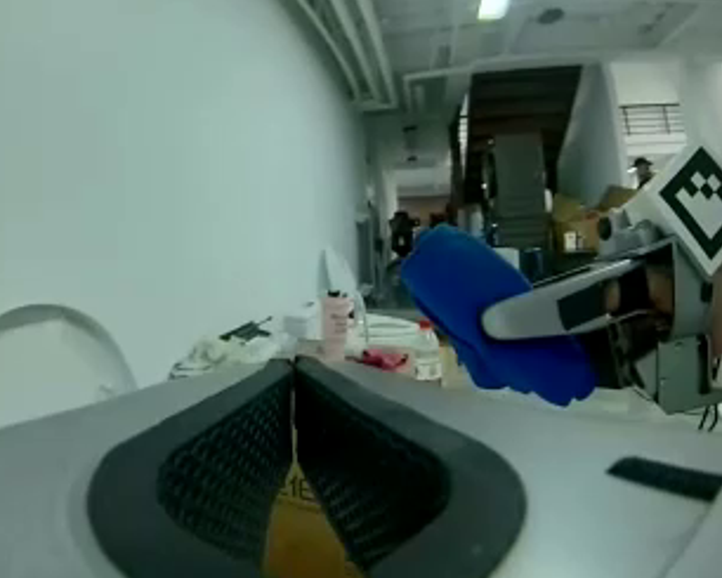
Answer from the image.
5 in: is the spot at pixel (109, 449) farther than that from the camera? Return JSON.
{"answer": false}
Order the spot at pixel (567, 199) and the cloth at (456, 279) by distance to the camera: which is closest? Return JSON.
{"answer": "cloth at (456, 279)"}
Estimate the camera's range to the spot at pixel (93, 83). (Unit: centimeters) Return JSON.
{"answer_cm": 57.1}
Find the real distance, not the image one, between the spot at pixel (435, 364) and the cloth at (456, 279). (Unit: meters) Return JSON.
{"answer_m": 0.701}
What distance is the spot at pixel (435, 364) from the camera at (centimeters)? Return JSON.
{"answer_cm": 92.1}
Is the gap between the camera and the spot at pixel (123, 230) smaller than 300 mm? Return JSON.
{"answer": false}
